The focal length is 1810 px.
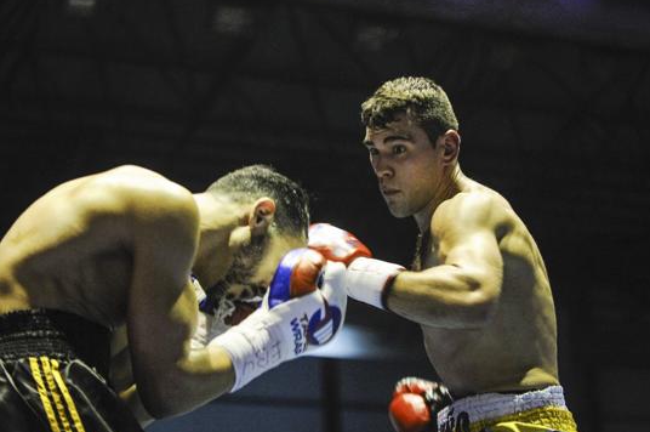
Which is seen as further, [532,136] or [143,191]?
[532,136]

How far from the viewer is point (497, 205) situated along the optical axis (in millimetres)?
4922

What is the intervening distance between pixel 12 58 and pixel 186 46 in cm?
147

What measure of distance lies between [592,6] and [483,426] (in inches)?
291

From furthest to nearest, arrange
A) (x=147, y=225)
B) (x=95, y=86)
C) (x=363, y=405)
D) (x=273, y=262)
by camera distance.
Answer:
(x=363, y=405), (x=95, y=86), (x=273, y=262), (x=147, y=225)

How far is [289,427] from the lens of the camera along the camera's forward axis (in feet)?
65.7

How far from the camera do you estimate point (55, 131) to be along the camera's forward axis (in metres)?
15.9

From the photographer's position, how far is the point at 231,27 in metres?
14.9

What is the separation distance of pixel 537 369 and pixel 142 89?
11844mm

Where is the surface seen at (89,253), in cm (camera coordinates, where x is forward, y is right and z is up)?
(378, -49, -8)

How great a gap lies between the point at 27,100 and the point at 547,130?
566cm

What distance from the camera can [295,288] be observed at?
4235 millimetres

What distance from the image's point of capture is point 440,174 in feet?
17.4

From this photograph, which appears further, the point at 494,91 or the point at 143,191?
the point at 494,91

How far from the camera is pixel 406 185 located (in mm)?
5286

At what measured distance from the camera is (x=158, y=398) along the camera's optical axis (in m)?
3.75

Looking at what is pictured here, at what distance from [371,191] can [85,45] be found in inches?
169

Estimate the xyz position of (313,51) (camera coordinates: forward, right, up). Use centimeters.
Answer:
(1609, -10, 146)

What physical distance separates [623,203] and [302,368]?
4.10 metres

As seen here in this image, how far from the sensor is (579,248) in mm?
20582

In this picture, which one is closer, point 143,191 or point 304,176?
point 143,191

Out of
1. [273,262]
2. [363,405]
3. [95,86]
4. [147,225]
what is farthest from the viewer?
[363,405]

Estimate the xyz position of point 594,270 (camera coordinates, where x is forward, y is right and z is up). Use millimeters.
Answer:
(20947, 3120, -624)
